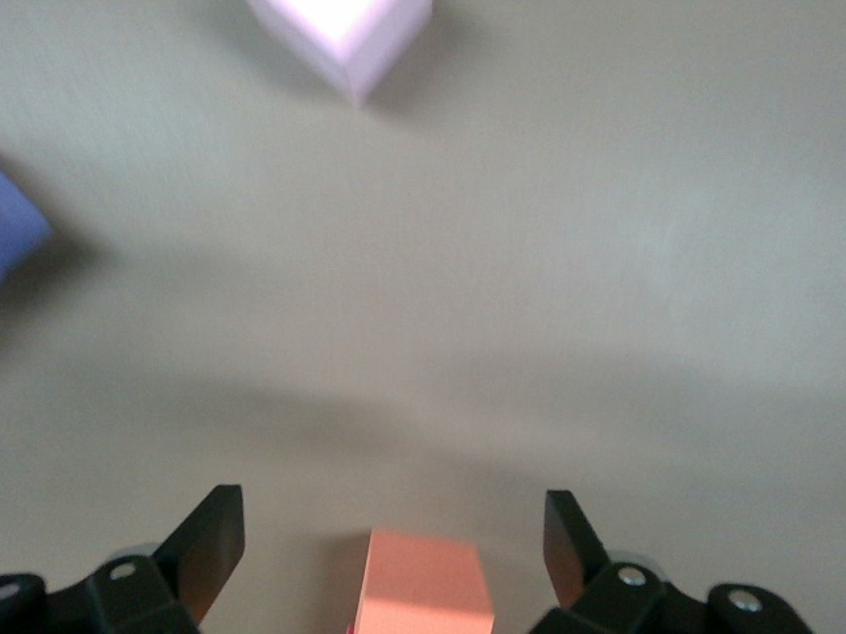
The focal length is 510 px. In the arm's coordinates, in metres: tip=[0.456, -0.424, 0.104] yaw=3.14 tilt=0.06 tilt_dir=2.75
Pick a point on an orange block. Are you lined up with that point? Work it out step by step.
Orange block: pixel (424, 587)
Spot straight below the gripper: (395, 415)
Offset right in the image ≈ 0.012 m
Offset up in the image ≈ -0.071 m
Image right, in the arm's axes = (cos(yaw), sin(yaw)) = (cos(3.14), sin(3.14)) = (-1.000, 0.002)
Image up, in the arm's axes = (-sin(yaw), cos(yaw)) = (-0.002, -1.000)
Move = offset right * image right + offset up * image up = 0.012 * (-1.000, 0.002) + (-0.071) * (-0.002, -1.000) = (-0.012, 0.071) m
Target = tip + move = (0.456, -0.424) + (-0.012, 0.071) = (0.444, -0.353) m
Distance to move = sqrt((-0.012)^2 + 0.071^2) = 0.072 m
Lined up (within 0.02 m)? 0.072 >= 0.02, so no
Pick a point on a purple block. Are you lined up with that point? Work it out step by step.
Purple block: pixel (24, 227)
Spot straight below the gripper: (395, 415)
Offset right in the image ≈ -0.172 m
Offset up in the image ≈ 0.102 m
Image right, in the arm's axes = (cos(yaw), sin(yaw)) = (cos(3.14), sin(3.14)) = (-1.000, 0.002)
Image up, in the arm's axes = (-sin(yaw), cos(yaw)) = (-0.002, -1.000)
Move = offset right * image right + offset up * image up = -0.172 * (-1.000, 0.002) + 0.102 * (-0.002, -1.000) = (0.172, -0.102) m
Target = tip + move = (0.456, -0.424) + (0.172, -0.102) = (0.628, -0.526) m
Distance to move = sqrt(0.172^2 + (-0.102)^2) = 0.200 m
Lined up (within 0.02 m)? 0.200 >= 0.02, so no
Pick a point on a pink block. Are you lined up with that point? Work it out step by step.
Pink block: pixel (350, 40)
Spot straight below the gripper: (395, 415)
Offset right in the image ≈ -0.013 m
Offset up in the image ≈ 0.167 m
Image right, in the arm's axes = (cos(yaw), sin(yaw)) = (cos(3.14), sin(3.14)) = (-1.000, 0.002)
Image up, in the arm's axes = (-sin(yaw), cos(yaw)) = (-0.002, -1.000)
Move = offset right * image right + offset up * image up = -0.013 * (-1.000, 0.002) + 0.167 * (-0.002, -1.000) = (0.013, -0.167) m
Target = tip + move = (0.456, -0.424) + (0.013, -0.167) = (0.469, -0.591) m
Distance to move = sqrt(0.013^2 + (-0.167)^2) = 0.168 m
Lined up (within 0.02 m)? 0.168 >= 0.02, so no
